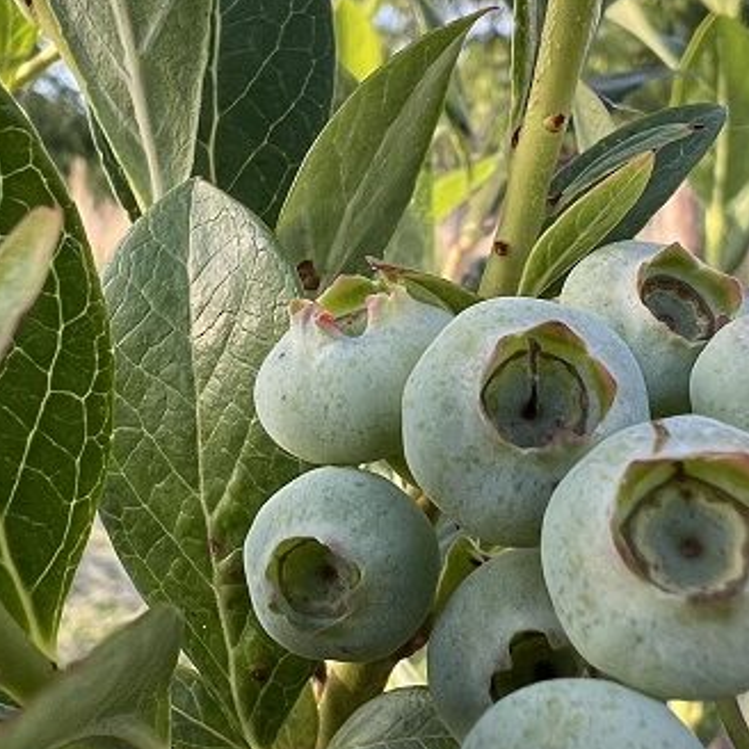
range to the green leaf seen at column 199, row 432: 6.0 inches
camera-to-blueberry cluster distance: 4.4 inches
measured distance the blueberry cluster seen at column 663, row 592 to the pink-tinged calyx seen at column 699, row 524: 0.2 inches
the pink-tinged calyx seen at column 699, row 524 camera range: 4.5 inches
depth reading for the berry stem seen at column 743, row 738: 4.8 inches
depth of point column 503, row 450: 4.8 inches
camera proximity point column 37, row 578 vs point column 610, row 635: point column 610, row 635
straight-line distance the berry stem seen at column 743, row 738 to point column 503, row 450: 0.8 inches
